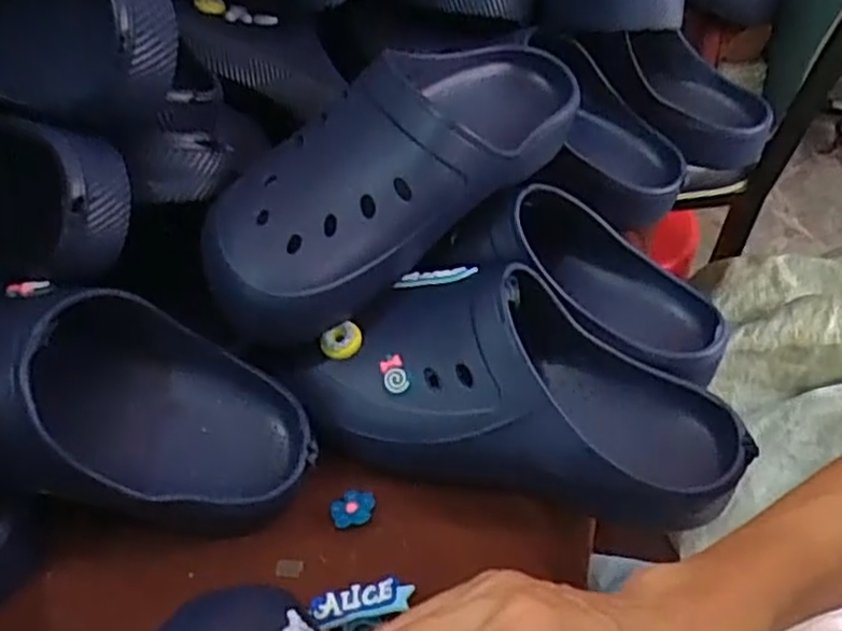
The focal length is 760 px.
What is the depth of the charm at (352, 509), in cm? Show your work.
Edges: (329, 509), (375, 509)
True span ≈ 2.6 cm
Apparent span = 375 - 329 = 46 px
Depth = focal length · true span / apparent span = 760 · 2.6 / 46 = 43.0 cm
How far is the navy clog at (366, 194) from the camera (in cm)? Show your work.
Edges: (222, 312), (550, 54)
True span ≈ 25.5 cm
Apparent span = √((550 - 222)² + (312 - 54)²) = 417 px
Depth = focal length · true span / apparent span = 760 · 25.5 / 417 = 46.5 cm
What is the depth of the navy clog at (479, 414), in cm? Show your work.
Edges: (265, 354), (752, 461)
True span ≈ 28.8 cm
Apparent span = √((752 - 265)² + (461 - 354)²) = 499 px
Depth = focal length · true span / apparent span = 760 · 28.8 / 499 = 43.9 cm
